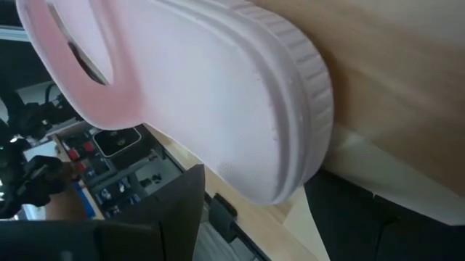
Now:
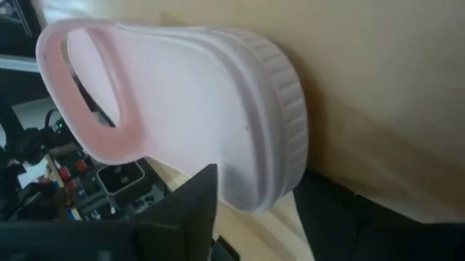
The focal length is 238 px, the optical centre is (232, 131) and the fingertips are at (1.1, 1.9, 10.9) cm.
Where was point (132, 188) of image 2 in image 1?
[129, 151]
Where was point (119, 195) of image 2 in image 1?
[116, 157]
